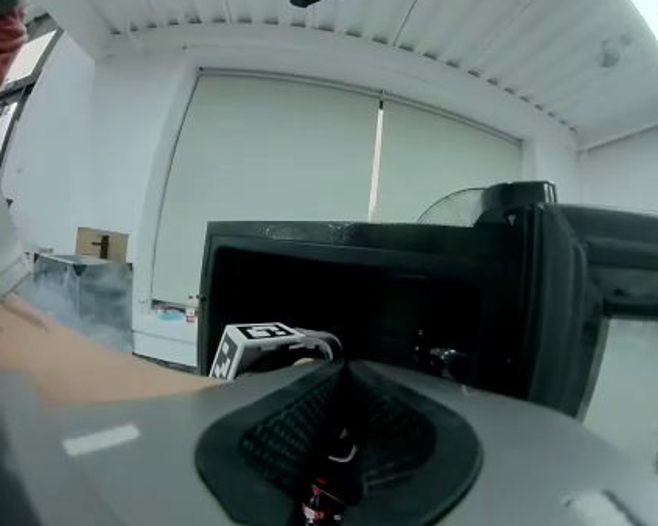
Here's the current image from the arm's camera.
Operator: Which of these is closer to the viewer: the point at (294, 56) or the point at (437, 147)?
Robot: the point at (294, 56)
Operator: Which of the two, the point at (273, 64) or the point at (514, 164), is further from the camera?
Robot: the point at (514, 164)
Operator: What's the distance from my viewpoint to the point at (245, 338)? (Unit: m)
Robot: 0.21 m
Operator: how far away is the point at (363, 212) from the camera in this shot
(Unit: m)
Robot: 1.86 m
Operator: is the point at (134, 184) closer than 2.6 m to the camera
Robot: yes
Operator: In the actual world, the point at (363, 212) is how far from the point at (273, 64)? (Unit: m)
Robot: 1.54 m
